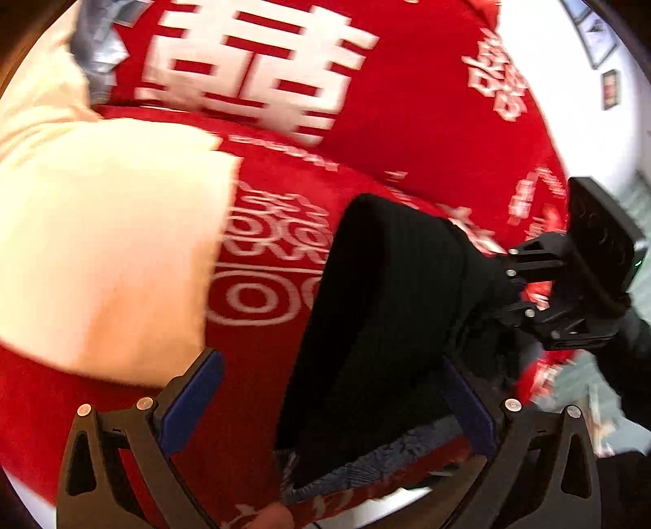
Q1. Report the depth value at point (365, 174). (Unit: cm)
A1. 49.9 cm

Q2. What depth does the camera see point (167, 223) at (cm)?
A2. 16.9 cm

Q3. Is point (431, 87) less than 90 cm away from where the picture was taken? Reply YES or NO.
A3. YES

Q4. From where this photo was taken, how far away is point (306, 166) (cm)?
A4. 37.8 cm

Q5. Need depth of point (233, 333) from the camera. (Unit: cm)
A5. 16.0 cm

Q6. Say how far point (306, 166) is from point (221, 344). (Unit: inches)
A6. 12.6 in

